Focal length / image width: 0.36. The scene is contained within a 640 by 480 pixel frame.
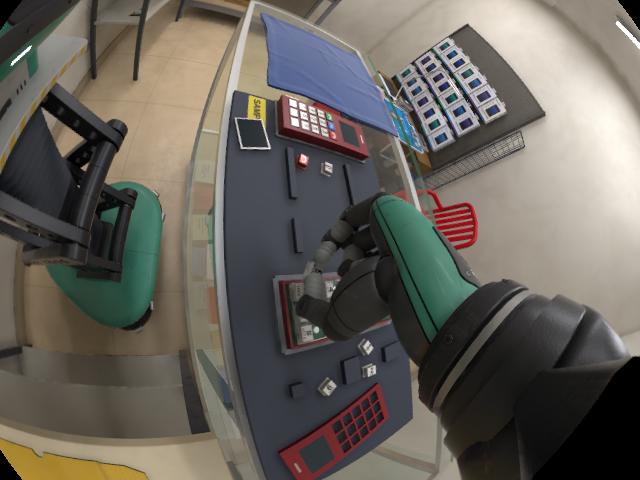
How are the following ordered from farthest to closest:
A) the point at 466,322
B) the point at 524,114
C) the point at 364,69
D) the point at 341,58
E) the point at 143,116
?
the point at 524,114
the point at 143,116
the point at 364,69
the point at 341,58
the point at 466,322

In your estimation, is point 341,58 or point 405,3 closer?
point 341,58

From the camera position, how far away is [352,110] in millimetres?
391

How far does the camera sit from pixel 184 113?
3.586ft

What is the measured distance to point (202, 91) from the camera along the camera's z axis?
119.8 cm

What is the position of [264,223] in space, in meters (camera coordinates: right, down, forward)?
(-0.053, -0.016, 0.217)

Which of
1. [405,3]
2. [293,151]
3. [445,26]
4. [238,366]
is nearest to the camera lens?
[238,366]

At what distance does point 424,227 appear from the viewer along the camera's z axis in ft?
0.330

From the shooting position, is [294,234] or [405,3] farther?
[405,3]

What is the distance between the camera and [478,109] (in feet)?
4.582

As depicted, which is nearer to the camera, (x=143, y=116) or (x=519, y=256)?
(x=143, y=116)

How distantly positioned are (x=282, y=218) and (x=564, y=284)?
193.0cm

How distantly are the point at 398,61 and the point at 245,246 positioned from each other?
310.8 cm

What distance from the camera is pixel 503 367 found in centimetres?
3.6

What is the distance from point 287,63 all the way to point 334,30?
3.053 meters

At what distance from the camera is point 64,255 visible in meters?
0.180

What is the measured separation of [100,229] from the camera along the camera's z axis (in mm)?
486

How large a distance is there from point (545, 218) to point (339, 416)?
6.161ft

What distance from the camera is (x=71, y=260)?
19.7 centimetres

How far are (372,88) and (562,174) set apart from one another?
5.519 feet

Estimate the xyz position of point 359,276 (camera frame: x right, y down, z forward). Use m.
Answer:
(0.018, 0.016, 0.101)

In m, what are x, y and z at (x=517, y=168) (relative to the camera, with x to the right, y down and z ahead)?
(1.529, -0.553, 1.261)

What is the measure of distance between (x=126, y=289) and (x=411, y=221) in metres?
0.848
